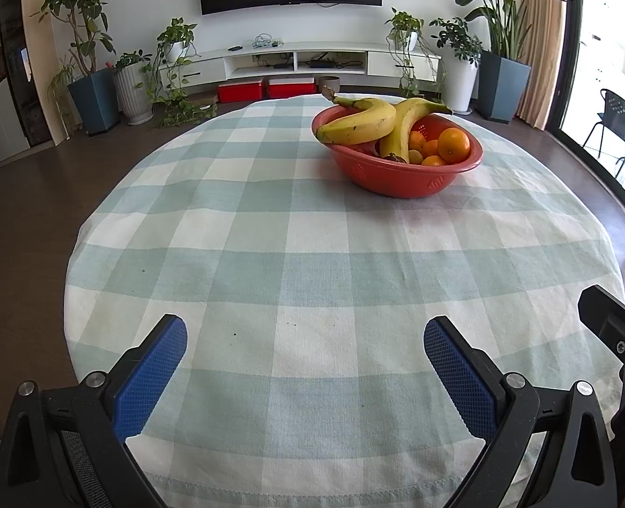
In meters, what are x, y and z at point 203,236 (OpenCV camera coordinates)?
(-0.102, -0.016, 0.256)

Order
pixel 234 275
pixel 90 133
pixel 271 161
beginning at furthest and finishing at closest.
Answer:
pixel 90 133 > pixel 271 161 > pixel 234 275

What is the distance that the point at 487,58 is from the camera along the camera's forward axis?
151.3 cm

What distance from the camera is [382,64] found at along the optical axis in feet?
5.312

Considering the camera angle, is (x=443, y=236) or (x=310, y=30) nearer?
(x=443, y=236)

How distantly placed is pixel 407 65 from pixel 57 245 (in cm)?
233.7

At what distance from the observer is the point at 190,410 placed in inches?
5.83

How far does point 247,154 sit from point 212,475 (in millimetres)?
357

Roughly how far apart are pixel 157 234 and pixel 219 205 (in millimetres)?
71

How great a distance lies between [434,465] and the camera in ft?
0.396

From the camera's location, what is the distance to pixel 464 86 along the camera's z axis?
1672mm

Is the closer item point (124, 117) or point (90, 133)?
point (90, 133)

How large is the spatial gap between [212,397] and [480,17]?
277.7cm

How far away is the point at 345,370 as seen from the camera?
0.570 feet

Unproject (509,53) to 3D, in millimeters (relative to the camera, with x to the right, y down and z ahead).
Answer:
(1500, -1458, 1379)

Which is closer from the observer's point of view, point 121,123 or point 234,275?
point 234,275

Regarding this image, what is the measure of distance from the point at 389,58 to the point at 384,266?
1.949 meters

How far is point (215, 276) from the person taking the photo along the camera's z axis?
0.736 ft

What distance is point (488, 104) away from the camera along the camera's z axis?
5.770ft

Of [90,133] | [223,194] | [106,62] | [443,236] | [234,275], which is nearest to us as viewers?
[234,275]

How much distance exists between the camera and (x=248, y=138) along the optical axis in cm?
39.9

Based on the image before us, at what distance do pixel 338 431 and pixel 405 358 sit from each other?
0.217ft

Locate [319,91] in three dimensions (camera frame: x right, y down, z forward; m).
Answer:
(0.064, -1.220, 1.939)
